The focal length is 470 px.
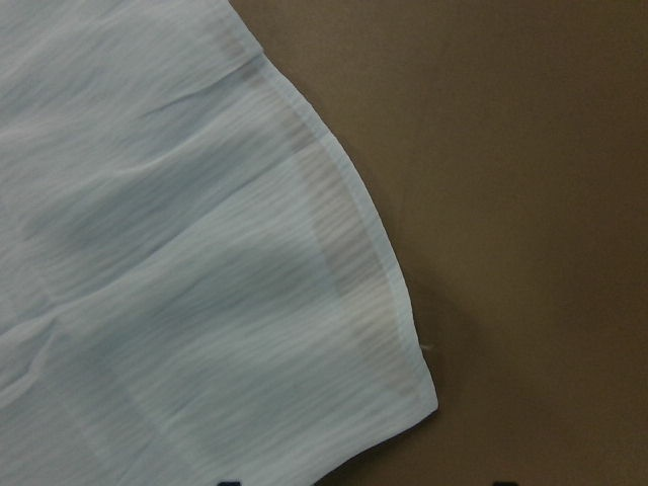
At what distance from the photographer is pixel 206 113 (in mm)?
232

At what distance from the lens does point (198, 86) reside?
235 millimetres

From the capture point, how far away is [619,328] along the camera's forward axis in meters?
0.191

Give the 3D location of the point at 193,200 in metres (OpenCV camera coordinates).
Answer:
(-0.064, -0.020, 0.227)

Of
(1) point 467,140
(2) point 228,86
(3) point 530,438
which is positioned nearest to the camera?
(3) point 530,438

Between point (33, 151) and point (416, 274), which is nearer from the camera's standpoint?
point (416, 274)

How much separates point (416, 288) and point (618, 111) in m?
0.117

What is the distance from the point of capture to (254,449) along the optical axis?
203mm

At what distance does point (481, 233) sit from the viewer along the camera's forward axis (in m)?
0.205

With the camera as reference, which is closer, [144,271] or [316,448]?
[316,448]

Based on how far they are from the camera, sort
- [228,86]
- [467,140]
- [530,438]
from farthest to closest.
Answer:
[228,86]
[467,140]
[530,438]

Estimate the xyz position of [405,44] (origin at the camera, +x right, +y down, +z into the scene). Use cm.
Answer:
(3.8, -9.4, 22.4)

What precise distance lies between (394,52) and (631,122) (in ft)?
0.358

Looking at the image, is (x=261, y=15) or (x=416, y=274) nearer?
(x=416, y=274)

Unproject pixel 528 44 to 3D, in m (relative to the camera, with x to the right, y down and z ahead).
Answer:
(0.093, -0.091, 0.214)

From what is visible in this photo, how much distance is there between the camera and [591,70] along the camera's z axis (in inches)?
8.20

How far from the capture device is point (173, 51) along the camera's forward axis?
24.0cm

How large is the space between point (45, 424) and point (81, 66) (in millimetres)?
181

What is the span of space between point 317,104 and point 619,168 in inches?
5.39

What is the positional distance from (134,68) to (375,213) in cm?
14.7

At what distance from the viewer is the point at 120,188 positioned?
0.232 m

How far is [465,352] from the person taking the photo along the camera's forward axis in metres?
0.199

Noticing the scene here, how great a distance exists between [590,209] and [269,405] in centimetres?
16.3
